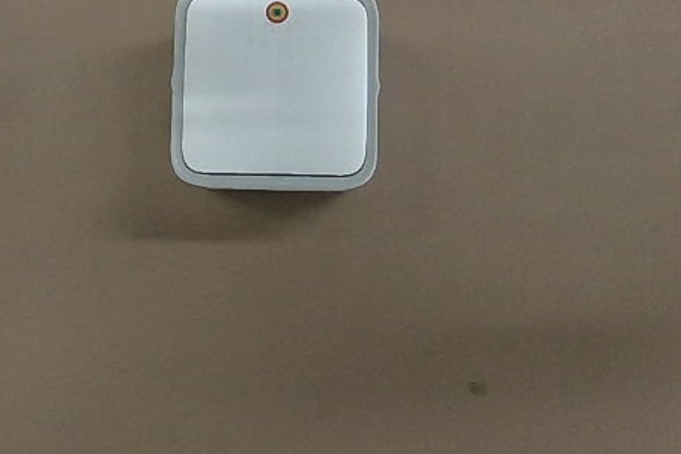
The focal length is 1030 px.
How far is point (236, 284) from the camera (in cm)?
85.9
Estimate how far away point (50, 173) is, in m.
0.868
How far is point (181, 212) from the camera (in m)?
0.865
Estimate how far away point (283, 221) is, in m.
0.864
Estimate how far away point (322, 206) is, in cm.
87.0
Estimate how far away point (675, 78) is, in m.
0.888
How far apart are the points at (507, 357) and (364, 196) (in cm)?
17.7
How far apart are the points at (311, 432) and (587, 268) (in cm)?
26.6
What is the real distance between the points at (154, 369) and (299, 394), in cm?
12.2
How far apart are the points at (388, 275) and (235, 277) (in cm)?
12.8
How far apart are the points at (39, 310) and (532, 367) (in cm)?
41.2
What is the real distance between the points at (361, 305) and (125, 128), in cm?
25.0
